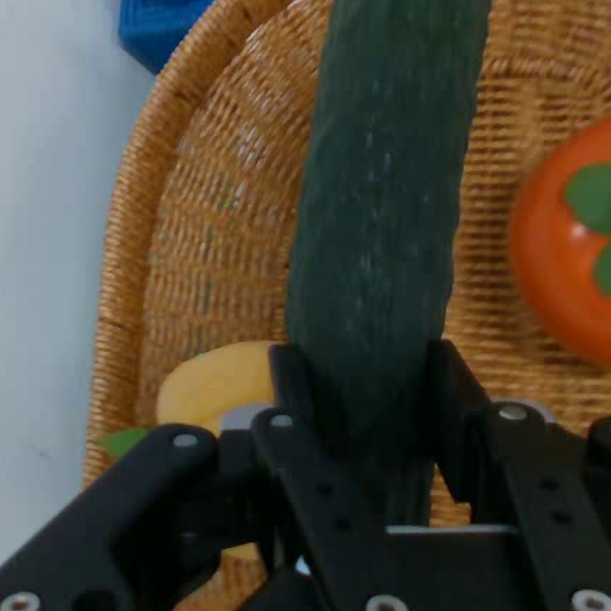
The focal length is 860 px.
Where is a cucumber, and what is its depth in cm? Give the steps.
Position in the image: (388, 196)
Edges: (298, 220), (453, 239)
Size in the image = √((453 - 298)² + (239 - 220)²) = 156 px
True size ≈ 3.3 cm
Distance from the camera = focal length × true size / size in the image = 860 × 3.3 / 156 = 18.2 cm
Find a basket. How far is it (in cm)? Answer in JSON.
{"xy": [195, 239], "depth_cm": 34.7}
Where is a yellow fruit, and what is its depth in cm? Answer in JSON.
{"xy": [216, 387], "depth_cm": 29.3}
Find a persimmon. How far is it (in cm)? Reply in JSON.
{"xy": [603, 253], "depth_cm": 25.2}
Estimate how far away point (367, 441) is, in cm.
17.8
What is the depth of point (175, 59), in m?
0.33
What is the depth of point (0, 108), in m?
0.47
